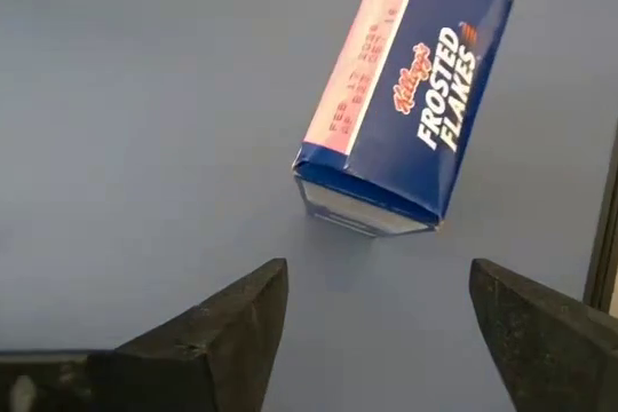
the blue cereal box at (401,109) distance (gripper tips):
5 cm.
